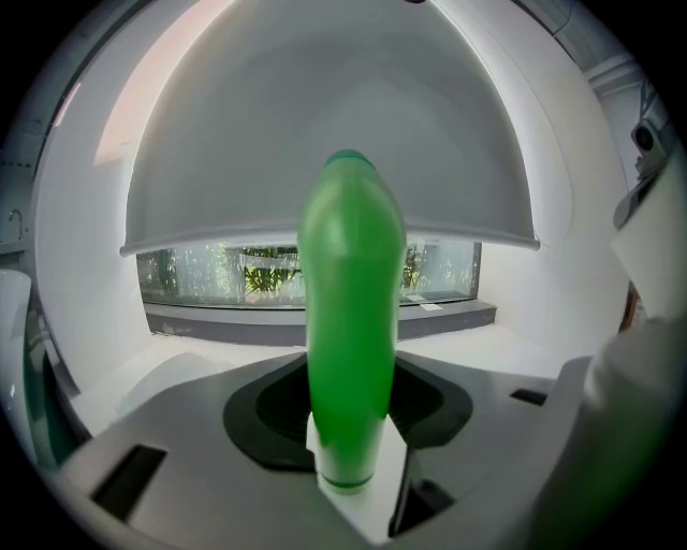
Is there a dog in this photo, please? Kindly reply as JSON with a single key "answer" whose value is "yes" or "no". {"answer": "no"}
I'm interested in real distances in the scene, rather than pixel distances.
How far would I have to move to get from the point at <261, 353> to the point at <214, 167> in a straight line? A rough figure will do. 29 centimetres
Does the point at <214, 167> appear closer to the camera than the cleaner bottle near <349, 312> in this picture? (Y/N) N
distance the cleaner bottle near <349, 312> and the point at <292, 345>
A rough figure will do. 25 centimetres
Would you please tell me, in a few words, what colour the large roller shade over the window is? It is grey.
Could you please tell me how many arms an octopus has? An octopus has eight arms.
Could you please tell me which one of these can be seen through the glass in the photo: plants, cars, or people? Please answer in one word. Plants
